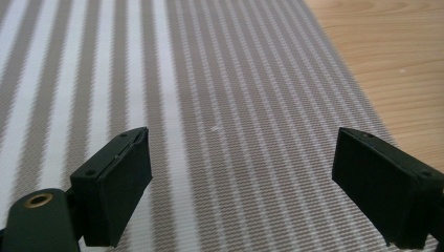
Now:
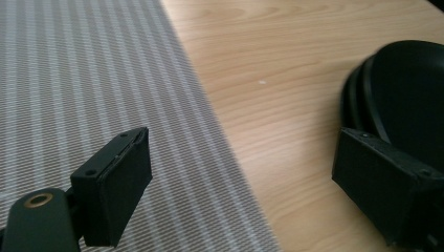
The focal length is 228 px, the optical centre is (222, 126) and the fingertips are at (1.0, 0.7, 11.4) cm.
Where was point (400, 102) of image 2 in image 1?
out of view
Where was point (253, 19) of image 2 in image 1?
[384, 12]
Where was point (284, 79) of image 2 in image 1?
[422, 70]
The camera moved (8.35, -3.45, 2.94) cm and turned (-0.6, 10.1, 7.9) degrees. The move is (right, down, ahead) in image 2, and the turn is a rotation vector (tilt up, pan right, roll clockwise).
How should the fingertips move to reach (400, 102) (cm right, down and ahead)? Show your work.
Same point in image 1: out of view, so can't triangulate
Depth by eye ≈ 19.3 cm
Right of the camera ≈ 15.3 cm
Down from the camera ≈ -2.0 cm
From the fingertips = (right, down, depth) - fingertips = (15.3, -2.0, 19.3) - (1.0, 0.7, 11.4) = (14.3, -2.7, 7.9) cm
Is that point where the fingertips would close? no
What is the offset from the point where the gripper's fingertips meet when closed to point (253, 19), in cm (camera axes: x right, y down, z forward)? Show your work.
Same point in image 1: (384, 12)
Lens distortion: small
Without the rotation = (384, 12) rotated by (0.6, -10.1, -7.9) degrees = (315, 3)
Parallax in x = 315 - 253 = 62 px
Pixels from centre = 315 - 222 = 93 px
Depth = (focal length * move right - pixels from centre * move ahead) / parallax = (228 * 8.35 - 93 * 2.94) / 62 = (1903.8 - 273.42) / 62 = 1630.38 / 62 = 26.3 cm
Right of the camera = (x - centre x) * depth / focal length = (253 - 222) * 26.3 / 228 = 3.6 cm
Down from the camera = (y - centre y) * depth / focal length = (19 - 126) * 26.3 / 228 = -12.3 cm
From the fingertips = (right, down, depth) - fingertips = (3.6, -12.3, 26.3) - (1.0, 0.7, 11.4) = (2.6, -13.0, 14.9) cm
Is that point where the fingertips would close? no
